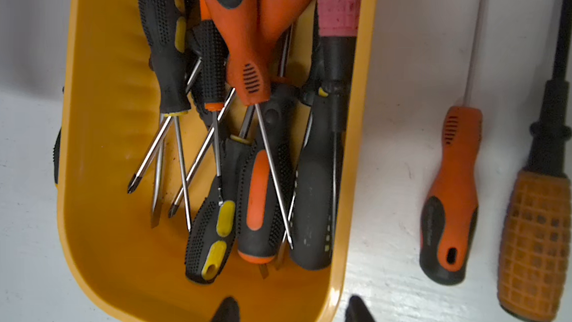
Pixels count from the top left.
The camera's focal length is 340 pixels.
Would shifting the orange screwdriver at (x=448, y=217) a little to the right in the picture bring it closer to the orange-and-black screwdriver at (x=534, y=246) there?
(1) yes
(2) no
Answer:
1
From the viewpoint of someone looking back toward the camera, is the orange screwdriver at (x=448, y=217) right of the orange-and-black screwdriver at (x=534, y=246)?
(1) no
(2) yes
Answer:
2
